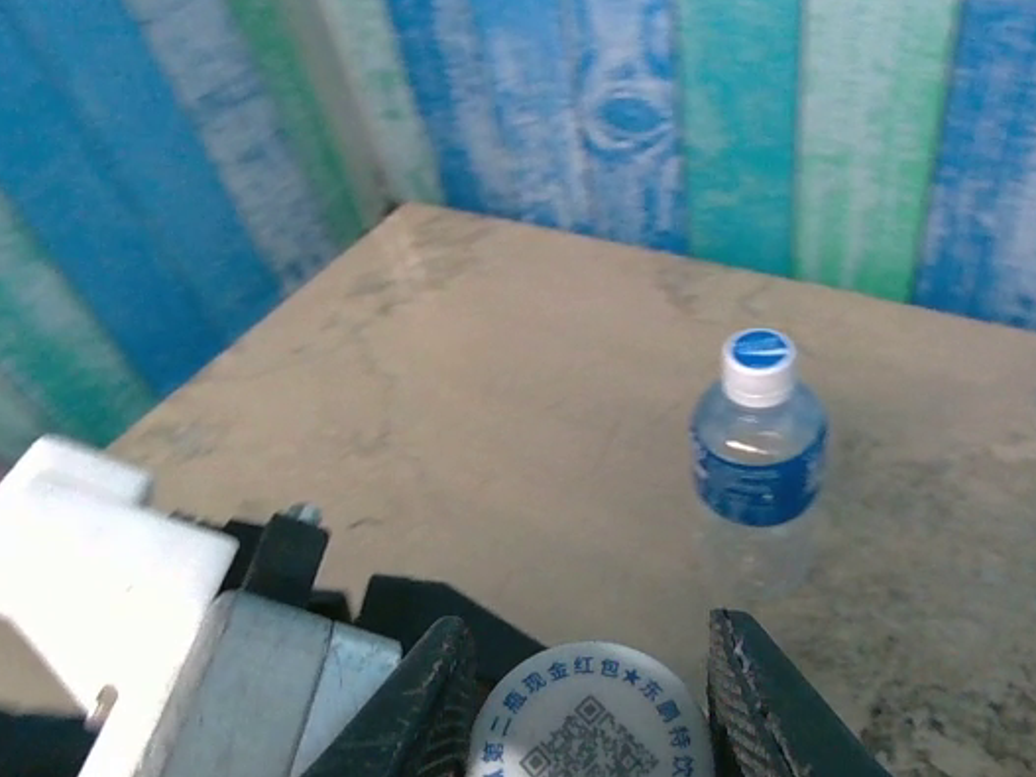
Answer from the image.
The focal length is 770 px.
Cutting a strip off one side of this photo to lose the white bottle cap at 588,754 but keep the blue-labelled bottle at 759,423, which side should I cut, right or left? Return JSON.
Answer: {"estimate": "left"}
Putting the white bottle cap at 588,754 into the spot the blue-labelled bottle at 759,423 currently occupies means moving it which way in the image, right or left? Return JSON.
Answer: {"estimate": "right"}
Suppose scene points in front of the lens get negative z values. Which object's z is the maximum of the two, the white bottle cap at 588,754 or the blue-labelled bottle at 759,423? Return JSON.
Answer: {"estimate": "the white bottle cap"}
